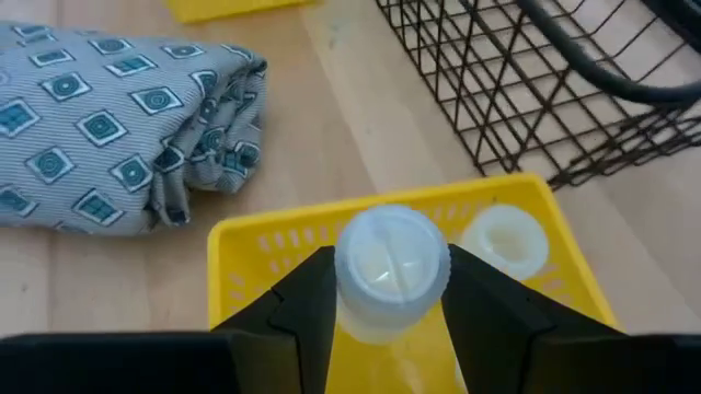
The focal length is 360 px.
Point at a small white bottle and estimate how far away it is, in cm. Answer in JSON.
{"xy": [392, 255], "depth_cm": 9.1}
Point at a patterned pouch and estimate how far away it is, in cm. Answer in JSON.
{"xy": [129, 111], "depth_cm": 16.7}
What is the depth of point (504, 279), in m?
0.080
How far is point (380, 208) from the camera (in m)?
0.098
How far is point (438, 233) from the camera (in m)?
0.094
